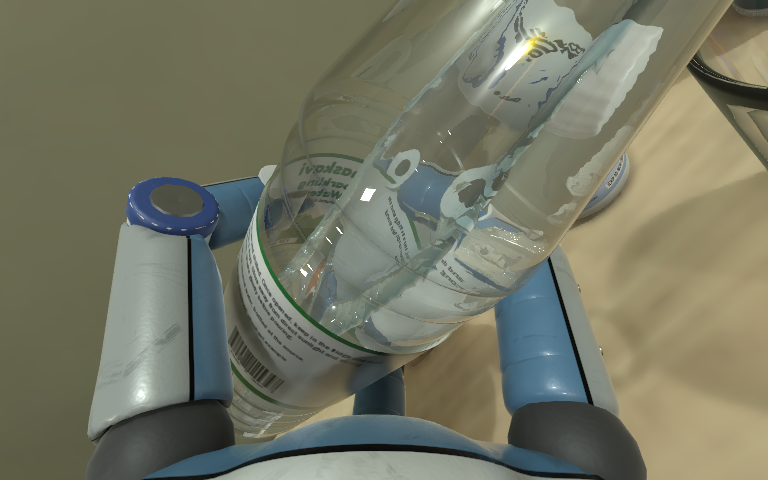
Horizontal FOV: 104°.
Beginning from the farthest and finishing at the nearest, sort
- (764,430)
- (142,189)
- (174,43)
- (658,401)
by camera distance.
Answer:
(174,43), (658,401), (764,430), (142,189)

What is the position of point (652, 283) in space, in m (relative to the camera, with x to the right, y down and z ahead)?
(0.116, 0.019, 0.130)

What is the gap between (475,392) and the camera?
17.9cm

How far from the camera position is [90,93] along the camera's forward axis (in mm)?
207

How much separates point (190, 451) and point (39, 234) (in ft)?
1.045

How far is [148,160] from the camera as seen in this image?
0.759 ft

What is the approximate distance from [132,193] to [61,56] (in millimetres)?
230

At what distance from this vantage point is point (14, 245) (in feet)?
0.792

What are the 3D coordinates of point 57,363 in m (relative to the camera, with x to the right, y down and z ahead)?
(-0.321, 0.121, 0.296)

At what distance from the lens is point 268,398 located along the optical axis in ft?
0.284

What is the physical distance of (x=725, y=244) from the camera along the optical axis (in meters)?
0.117

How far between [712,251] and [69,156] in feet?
1.249

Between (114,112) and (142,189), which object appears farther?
(114,112)

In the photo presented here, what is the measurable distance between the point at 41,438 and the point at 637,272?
22.52 inches

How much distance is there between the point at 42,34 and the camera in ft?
0.622

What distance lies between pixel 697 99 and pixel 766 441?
148 millimetres

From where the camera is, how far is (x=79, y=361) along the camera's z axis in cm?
29.9

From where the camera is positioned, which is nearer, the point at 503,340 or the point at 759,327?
the point at 503,340

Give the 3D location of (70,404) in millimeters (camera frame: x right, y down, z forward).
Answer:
(-334, 175, 321)

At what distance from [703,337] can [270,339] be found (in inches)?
5.88

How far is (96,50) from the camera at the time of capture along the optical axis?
0.648ft

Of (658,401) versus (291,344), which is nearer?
(291,344)

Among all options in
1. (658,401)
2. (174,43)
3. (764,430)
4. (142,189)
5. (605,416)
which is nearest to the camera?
(605,416)
